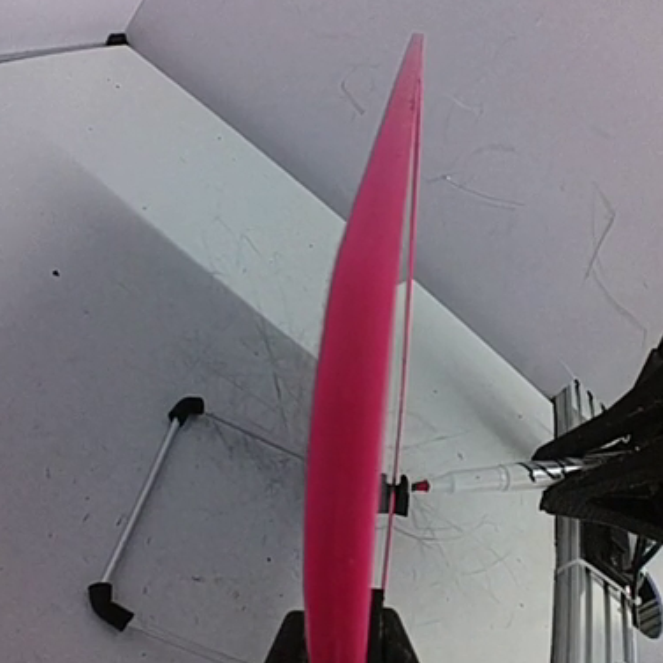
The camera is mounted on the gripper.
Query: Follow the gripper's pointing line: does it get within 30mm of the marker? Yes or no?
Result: no
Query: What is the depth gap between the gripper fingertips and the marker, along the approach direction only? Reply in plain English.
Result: 94mm from the fingertips.
